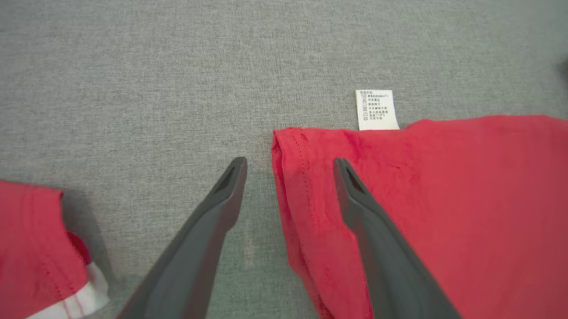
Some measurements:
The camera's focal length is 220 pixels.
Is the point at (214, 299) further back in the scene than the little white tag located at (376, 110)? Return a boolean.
false
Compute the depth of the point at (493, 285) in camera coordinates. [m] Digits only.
0.128
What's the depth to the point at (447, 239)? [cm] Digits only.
13.0
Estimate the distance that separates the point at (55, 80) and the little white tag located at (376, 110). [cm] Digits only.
20.6
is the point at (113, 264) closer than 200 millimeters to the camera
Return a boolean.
true
